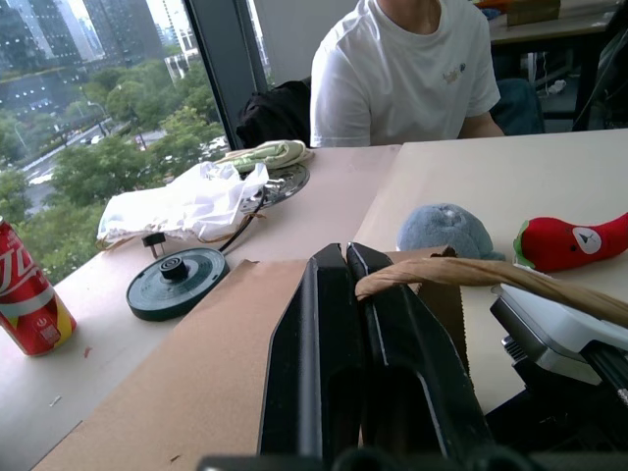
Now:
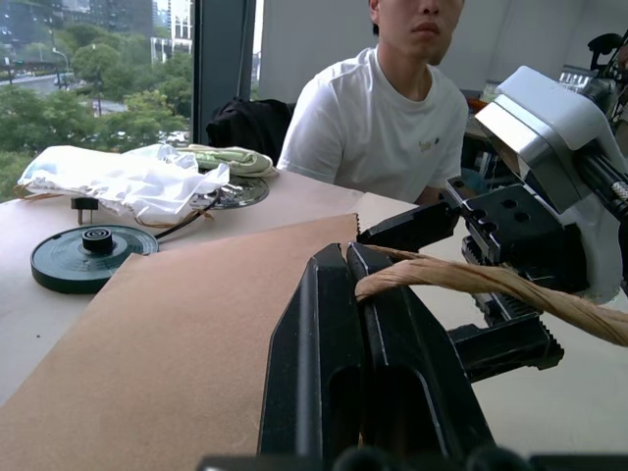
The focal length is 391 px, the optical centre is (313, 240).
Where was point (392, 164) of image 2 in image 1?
[423, 105]
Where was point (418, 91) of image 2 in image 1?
[429, 22]
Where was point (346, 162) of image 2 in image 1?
[376, 118]
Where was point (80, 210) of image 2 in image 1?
[152, 246]
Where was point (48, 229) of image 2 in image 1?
[132, 269]
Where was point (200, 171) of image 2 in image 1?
[242, 176]
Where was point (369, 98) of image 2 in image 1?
[380, 47]
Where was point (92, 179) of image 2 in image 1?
[153, 216]
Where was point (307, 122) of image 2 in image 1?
[326, 92]
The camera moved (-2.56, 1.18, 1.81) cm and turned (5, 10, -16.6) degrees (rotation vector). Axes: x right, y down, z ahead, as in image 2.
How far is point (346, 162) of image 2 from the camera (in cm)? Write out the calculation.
Same point in image 1: (376, 118)
Lens distortion: small
Corrected for the turn = (376, 118) rotated by (-5, -10, 16.6) degrees = (334, 168)
Shift in x = 334 - 346 = -12 px
Pixels from centre = 334 - 313 = 21 px
Depth = (focal length · move right - pixels from centre · move ahead) / shift = (391 · (-2.56) - 21 · 1.81) / (-12) = (-1000.96 - 38.01) / (-12) = -1038.97 / (-12) = 86.6 cm
